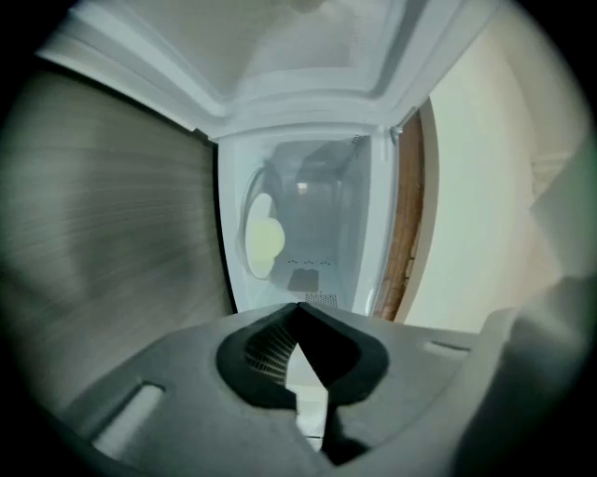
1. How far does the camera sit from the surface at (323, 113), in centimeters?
12 cm, roughly.
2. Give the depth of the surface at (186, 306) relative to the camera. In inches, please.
It's roughly 6 in from the lens.
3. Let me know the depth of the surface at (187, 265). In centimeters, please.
Somewhere near 16 cm.
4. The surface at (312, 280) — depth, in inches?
14 in or so.
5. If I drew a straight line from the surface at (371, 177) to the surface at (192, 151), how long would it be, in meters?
Roughly 0.23 m in a straight line.
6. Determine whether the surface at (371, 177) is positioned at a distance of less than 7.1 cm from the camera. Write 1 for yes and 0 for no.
0
